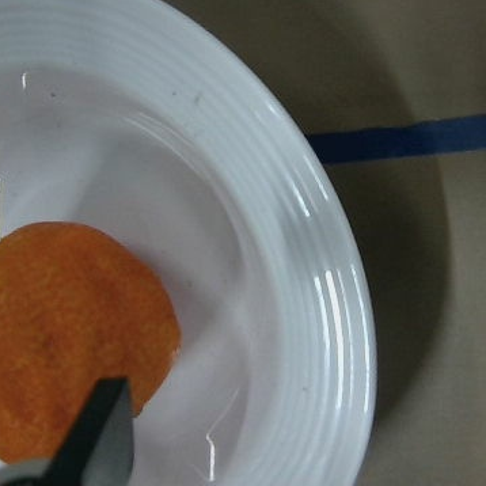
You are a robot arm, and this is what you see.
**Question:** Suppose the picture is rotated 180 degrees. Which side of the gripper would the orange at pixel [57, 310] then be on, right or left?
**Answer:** Right.

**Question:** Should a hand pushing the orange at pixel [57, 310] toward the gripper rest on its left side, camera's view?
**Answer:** Yes.

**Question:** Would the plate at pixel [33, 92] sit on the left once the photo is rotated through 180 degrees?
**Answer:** No.

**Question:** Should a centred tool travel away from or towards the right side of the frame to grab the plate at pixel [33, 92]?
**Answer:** Away from.

